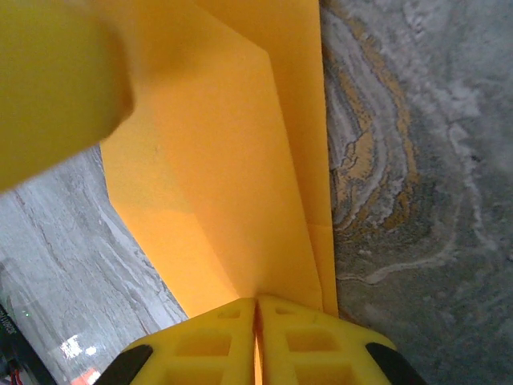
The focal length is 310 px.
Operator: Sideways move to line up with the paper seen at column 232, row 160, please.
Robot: It's 7 mm left.
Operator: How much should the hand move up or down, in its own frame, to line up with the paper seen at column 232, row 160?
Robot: Should be 45 mm up.
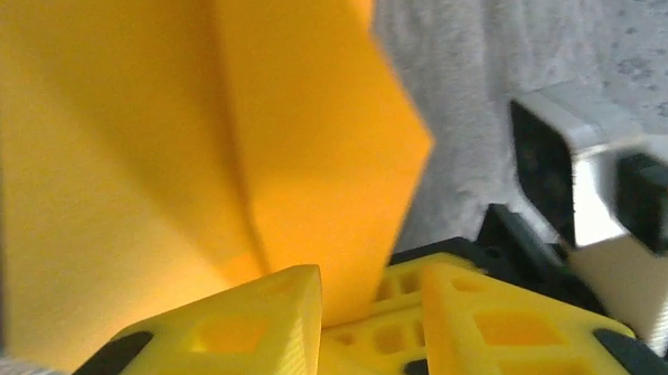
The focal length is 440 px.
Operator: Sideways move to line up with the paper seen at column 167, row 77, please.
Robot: It's 43 mm left.
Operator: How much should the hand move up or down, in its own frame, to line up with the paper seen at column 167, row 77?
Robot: Should be 40 mm up.
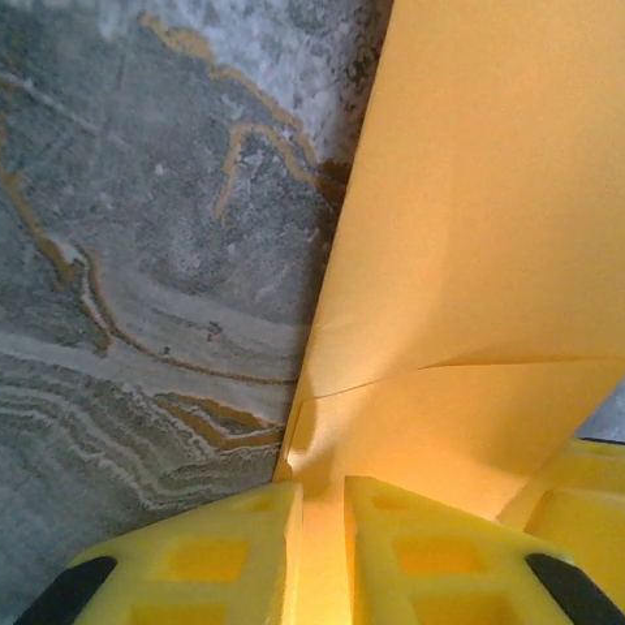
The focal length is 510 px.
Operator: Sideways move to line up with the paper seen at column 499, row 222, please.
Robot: It's 34 mm right.
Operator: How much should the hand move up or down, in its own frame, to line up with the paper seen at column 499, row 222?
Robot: Should be 46 mm up.
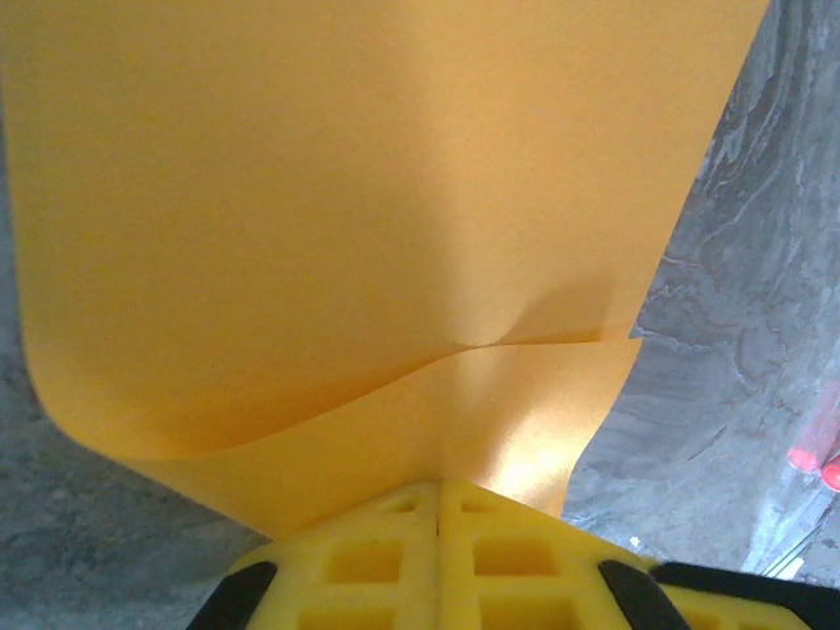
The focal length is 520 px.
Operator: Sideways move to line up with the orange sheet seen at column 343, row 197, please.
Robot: It's 11 mm left.
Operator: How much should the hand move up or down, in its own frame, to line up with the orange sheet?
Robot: Should be 59 mm up.
